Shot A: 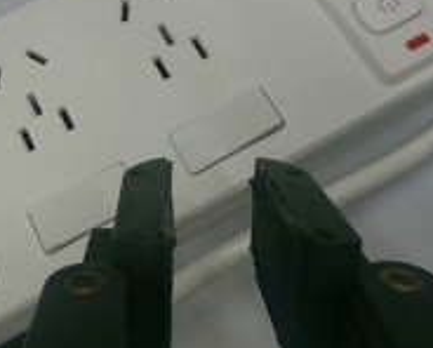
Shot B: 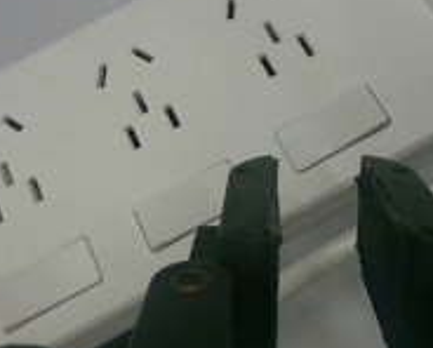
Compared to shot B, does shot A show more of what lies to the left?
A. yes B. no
B
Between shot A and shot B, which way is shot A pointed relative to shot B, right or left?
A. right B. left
A
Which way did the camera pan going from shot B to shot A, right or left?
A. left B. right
B
